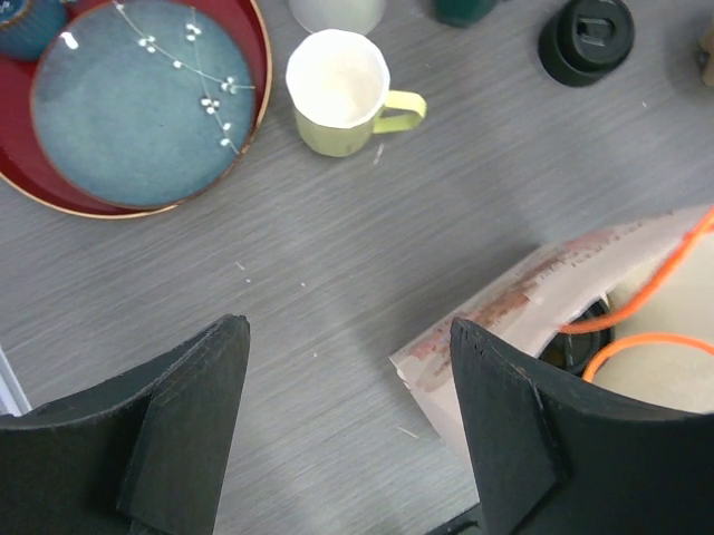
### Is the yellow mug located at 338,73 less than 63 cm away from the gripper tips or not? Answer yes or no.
Yes.

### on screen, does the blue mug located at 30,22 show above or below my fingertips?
Above.

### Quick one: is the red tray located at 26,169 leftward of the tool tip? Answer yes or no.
Yes.

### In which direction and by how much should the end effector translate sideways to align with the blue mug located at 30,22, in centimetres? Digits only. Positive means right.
-28.9

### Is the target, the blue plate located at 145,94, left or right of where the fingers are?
left

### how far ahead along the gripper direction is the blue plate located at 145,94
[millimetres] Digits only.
334

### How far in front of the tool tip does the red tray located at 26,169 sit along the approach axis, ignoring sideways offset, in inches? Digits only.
10.8

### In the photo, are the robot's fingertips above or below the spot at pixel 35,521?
Above.

